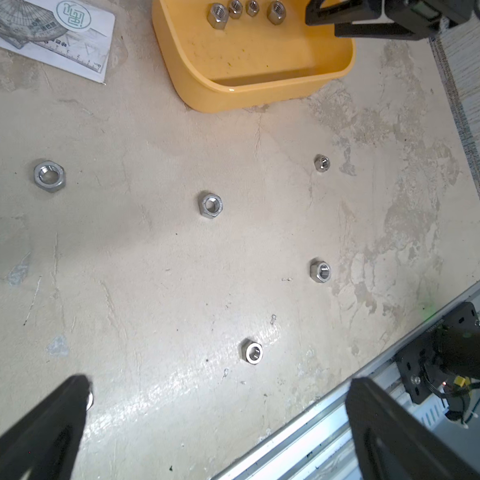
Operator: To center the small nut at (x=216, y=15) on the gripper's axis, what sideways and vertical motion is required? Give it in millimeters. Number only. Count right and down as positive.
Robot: -7, -162
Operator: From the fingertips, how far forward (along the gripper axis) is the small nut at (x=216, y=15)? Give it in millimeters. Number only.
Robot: 342
